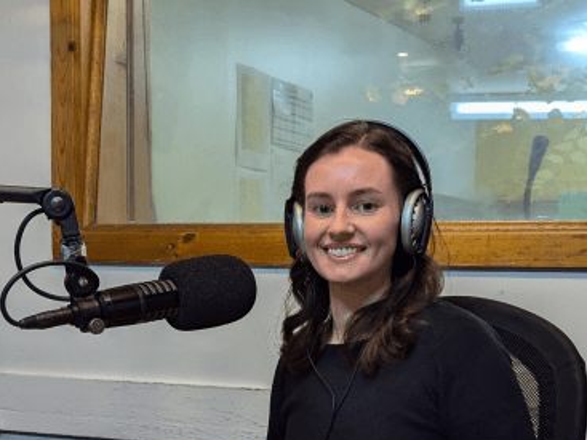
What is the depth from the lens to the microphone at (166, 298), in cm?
91.1
